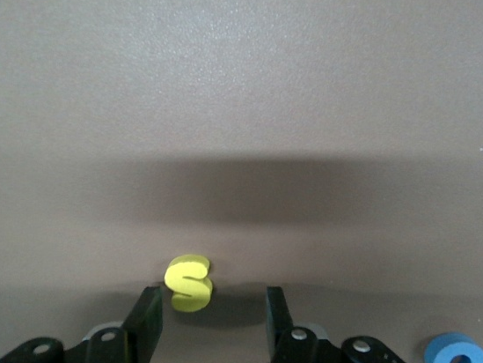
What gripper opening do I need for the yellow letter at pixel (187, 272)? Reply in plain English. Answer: A grasp on the yellow letter at pixel (187, 272) requires a jaw opening of about 1.9 centimetres.
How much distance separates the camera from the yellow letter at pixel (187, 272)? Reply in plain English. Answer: In this image, the depth of the yellow letter at pixel (187, 272) is roughly 15.2 centimetres.
